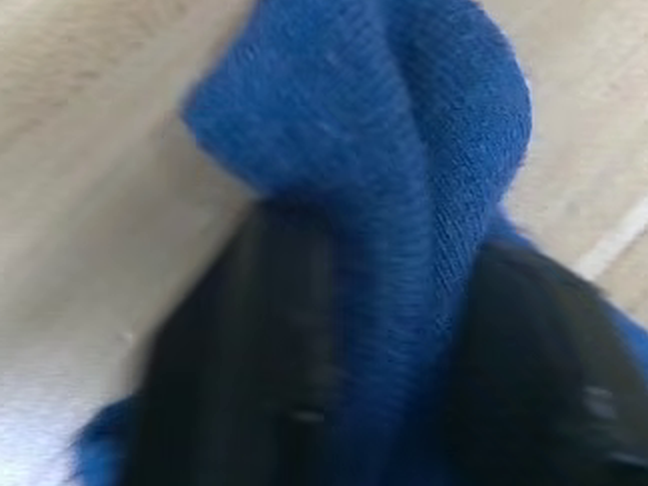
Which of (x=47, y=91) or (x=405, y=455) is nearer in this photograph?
(x=405, y=455)

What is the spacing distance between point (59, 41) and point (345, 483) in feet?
0.248

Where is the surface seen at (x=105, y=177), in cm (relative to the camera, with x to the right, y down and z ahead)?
(-3.1, -0.9, 11.3)

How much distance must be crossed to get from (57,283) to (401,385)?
0.053 meters

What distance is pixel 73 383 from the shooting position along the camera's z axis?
0.106 m

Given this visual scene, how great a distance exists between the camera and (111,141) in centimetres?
11.4

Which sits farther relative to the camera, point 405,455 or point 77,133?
point 77,133

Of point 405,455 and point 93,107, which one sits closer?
point 405,455

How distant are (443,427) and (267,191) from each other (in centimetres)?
3.0

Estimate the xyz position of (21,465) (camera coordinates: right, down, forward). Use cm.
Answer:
(-3.9, 2.8, 10.2)

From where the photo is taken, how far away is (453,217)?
85 mm

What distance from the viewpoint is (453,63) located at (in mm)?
90

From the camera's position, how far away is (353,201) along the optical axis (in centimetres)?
8.0

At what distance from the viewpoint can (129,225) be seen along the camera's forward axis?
0.112 m

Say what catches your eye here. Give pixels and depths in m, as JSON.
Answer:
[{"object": "blue sock", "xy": [409, 153], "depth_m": 0.080}]

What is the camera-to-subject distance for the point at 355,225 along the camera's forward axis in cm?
8.0

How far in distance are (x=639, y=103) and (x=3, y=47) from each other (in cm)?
10.3

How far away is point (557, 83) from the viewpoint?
0.133m
